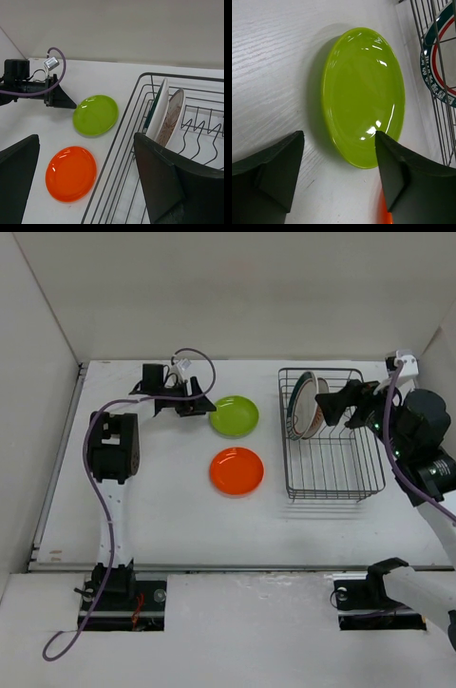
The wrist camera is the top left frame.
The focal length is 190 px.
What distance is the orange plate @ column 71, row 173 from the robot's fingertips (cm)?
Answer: 39.4 cm.
